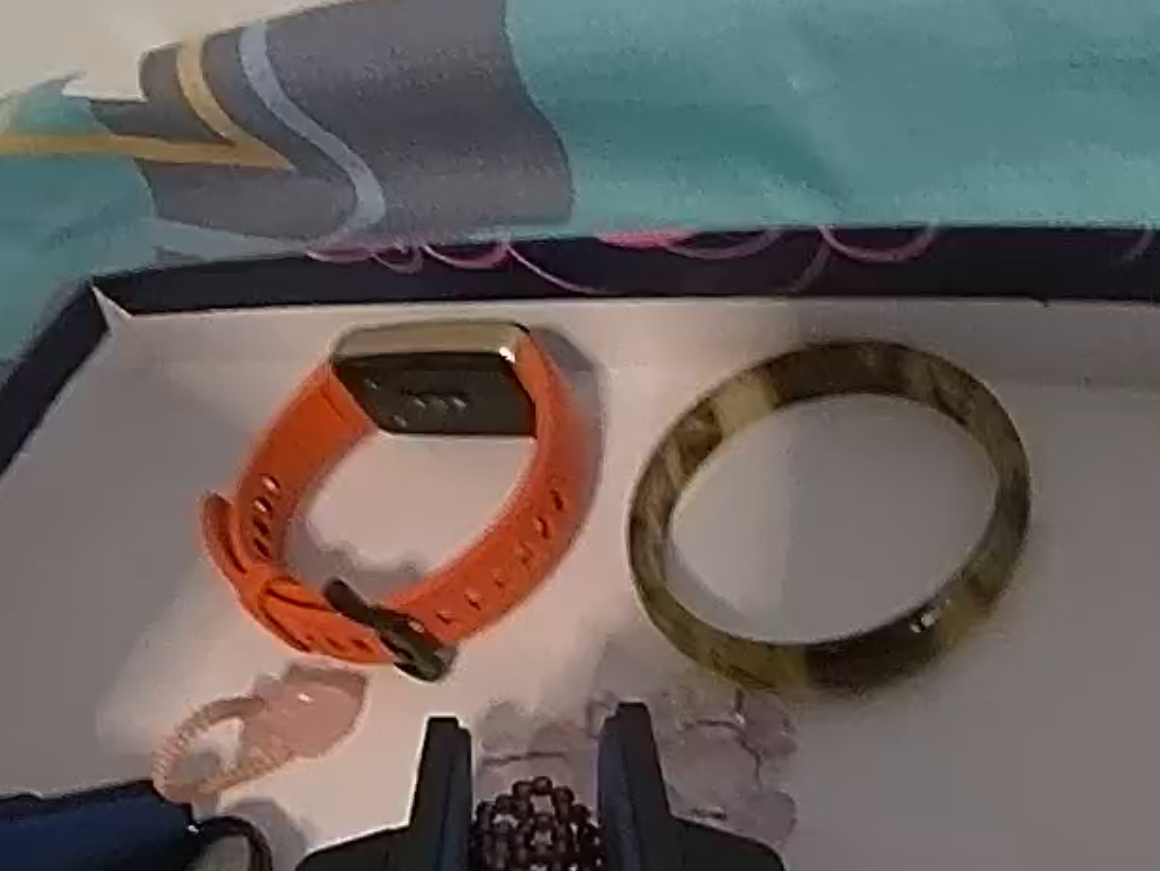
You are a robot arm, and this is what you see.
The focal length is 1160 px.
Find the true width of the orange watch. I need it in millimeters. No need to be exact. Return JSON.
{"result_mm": 65}
